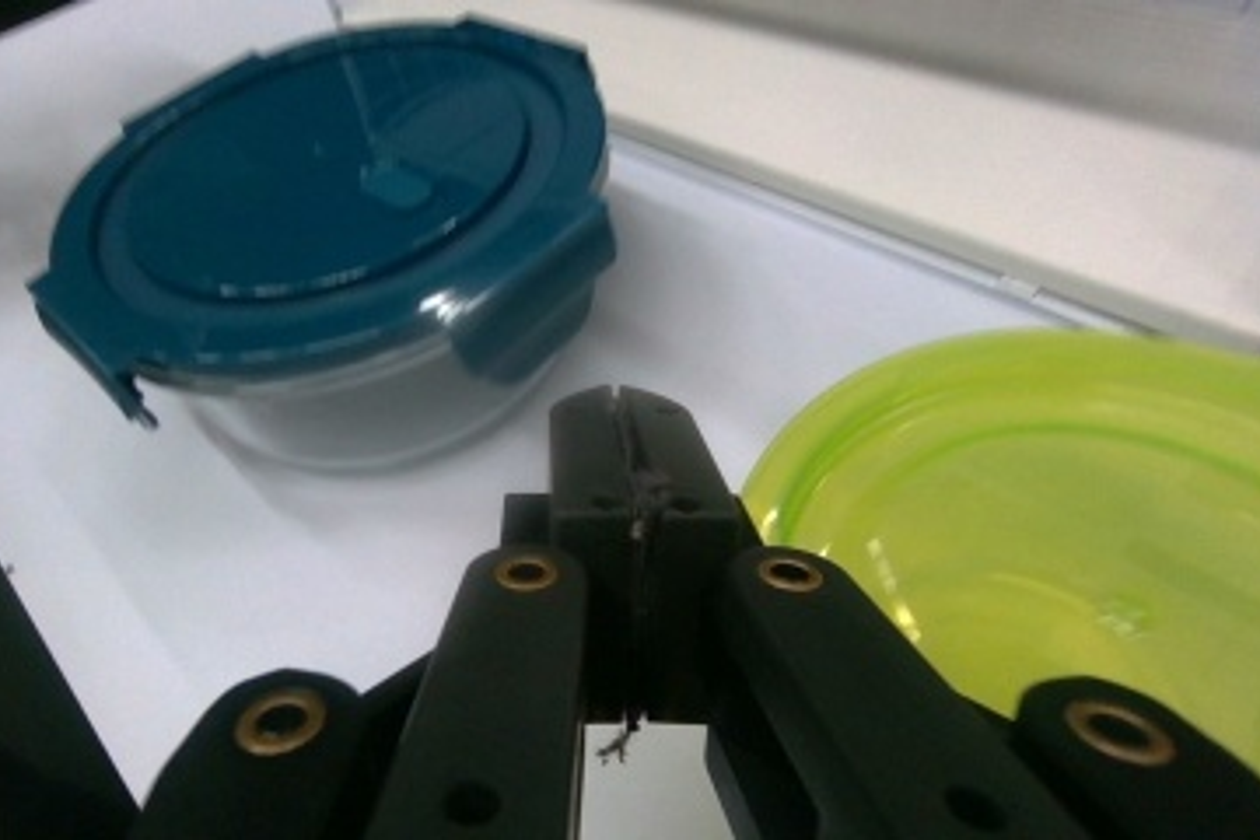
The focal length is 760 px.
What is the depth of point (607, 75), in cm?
30.7
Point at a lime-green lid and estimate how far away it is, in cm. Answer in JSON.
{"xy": [1030, 477], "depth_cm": 15.1}
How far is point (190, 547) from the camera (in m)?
0.211
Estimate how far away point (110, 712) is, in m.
0.185
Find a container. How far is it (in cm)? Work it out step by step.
Position in the image: (334, 246)
Edges: (45, 275), (610, 228)
Span in the image = √((610 - 45)² + (275 - 228)²) = 567 px
Physical span ≈ 13.8 cm
Depth = focal length · physical span / span in the image = 760 · 13.8 / 567 = 18.5 cm
